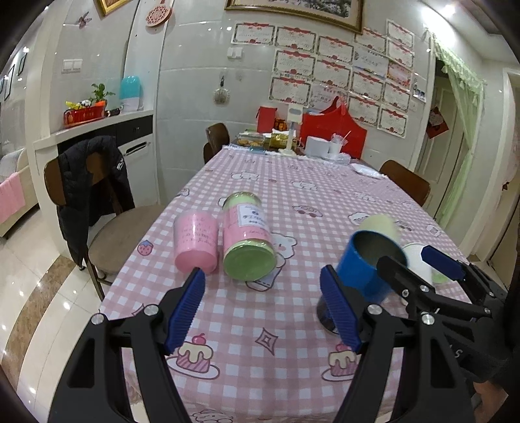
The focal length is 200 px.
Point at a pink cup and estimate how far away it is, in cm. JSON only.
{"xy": [195, 242], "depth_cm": 23.0}
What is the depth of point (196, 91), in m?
1.16
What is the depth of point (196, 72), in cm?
108.2
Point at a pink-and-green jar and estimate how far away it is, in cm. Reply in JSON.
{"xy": [249, 236], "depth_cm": 23.5}
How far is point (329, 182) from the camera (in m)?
0.65
